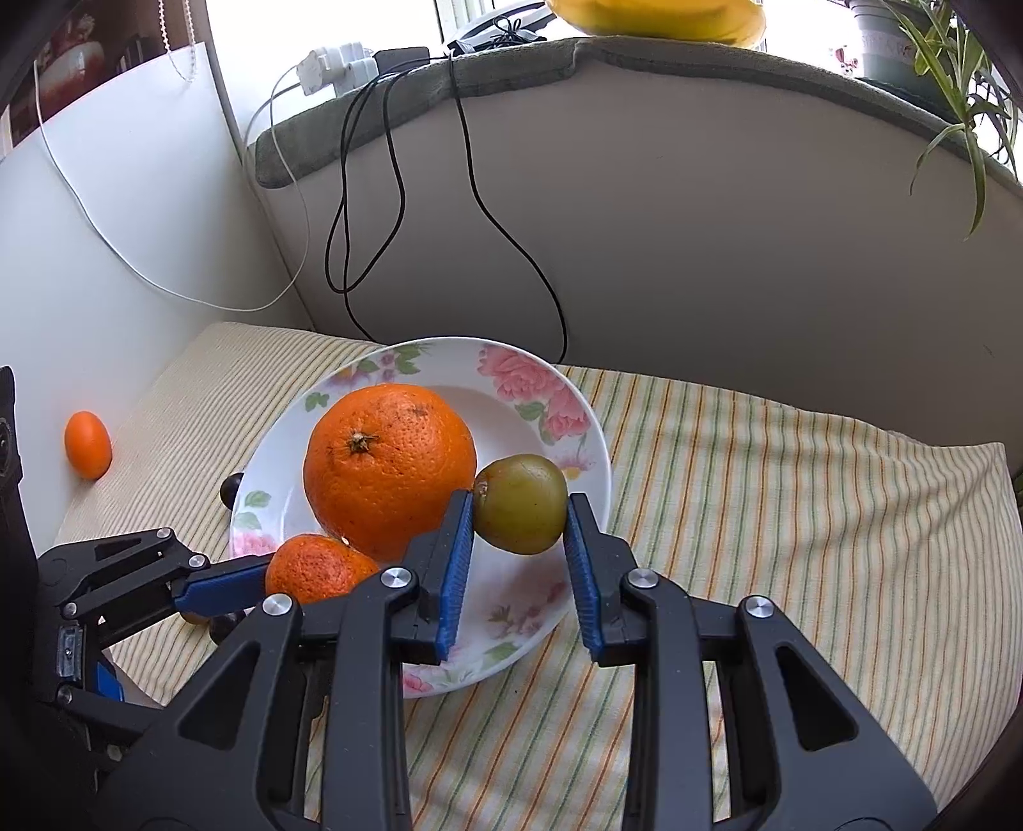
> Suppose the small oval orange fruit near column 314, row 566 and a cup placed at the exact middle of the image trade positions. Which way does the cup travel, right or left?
left
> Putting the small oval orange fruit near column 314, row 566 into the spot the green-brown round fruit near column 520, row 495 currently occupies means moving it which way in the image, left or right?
right
